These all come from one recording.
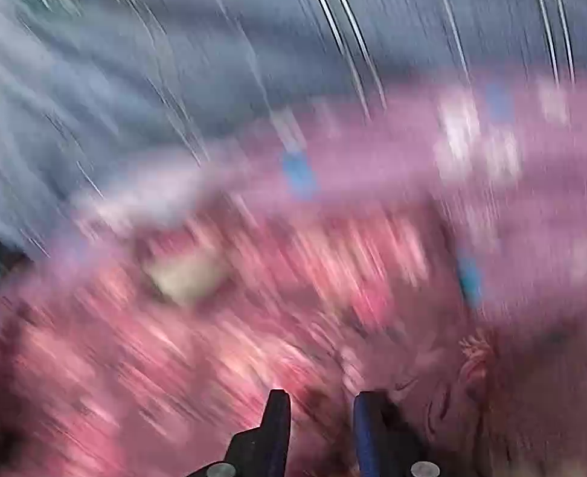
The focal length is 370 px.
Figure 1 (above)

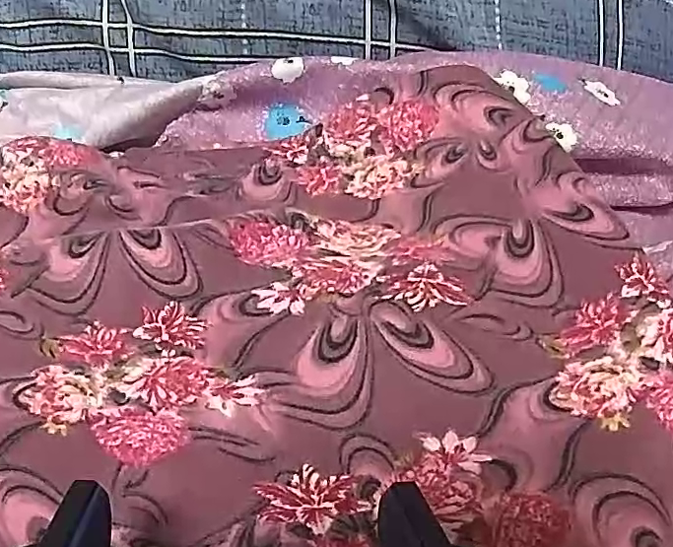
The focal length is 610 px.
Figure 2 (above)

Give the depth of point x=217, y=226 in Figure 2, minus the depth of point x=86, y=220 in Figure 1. -0.138 metres.
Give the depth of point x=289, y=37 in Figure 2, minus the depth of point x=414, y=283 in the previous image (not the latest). 0.180 metres.
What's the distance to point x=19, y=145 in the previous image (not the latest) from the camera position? 0.339 metres.
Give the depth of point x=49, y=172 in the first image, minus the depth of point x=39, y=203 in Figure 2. 0.118 metres.
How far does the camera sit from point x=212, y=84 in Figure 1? 0.280 metres.
